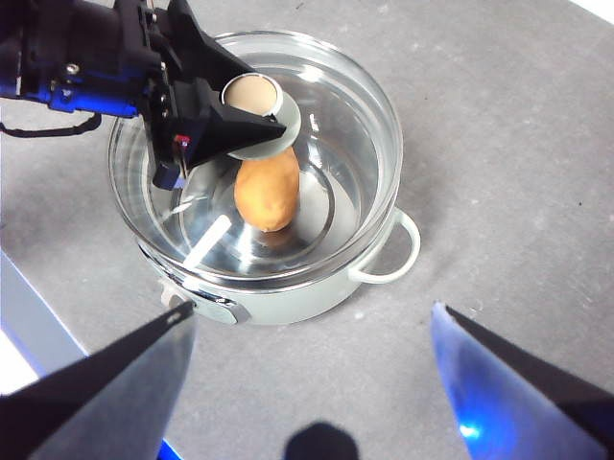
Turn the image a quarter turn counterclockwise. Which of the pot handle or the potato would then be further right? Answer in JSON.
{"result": "the pot handle"}
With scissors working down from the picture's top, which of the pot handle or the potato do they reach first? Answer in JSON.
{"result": "the potato"}
